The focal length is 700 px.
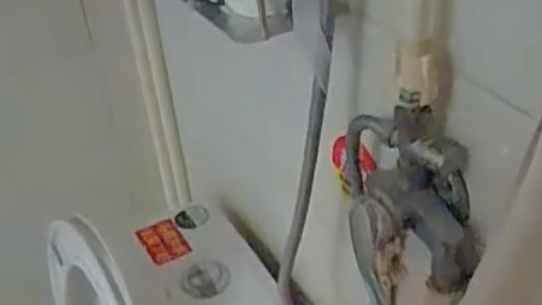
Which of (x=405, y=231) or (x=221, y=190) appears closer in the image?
(x=405, y=231)

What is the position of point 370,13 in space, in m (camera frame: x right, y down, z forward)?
(0.094, -0.130, 0.661)

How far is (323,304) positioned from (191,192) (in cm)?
27.1

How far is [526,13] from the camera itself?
0.51 m

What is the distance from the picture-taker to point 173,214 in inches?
43.78

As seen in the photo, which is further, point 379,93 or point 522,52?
point 379,93

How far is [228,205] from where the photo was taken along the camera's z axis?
103.5 cm

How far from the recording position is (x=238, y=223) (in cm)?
104.6

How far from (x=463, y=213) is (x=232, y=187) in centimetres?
46.0

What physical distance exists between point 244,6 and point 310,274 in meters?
0.40

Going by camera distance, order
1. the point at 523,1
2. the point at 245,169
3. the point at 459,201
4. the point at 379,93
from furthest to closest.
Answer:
1. the point at 245,169
2. the point at 379,93
3. the point at 459,201
4. the point at 523,1

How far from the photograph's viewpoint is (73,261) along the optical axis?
936mm

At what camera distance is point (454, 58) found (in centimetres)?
53.1

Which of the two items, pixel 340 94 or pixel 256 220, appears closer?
pixel 340 94

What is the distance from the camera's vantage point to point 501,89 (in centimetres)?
54.0

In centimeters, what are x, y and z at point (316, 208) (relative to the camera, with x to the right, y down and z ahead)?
(5.4, 6.6, 81.8)

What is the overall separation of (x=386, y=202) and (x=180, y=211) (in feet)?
1.75

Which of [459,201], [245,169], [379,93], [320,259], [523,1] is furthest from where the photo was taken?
[245,169]

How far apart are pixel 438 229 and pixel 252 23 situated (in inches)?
9.95

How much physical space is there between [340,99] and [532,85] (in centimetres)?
22.5

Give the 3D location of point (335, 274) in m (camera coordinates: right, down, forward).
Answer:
(0.083, 0.155, 0.880)

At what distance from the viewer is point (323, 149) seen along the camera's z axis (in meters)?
0.76

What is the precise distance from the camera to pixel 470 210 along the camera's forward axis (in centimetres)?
59.9
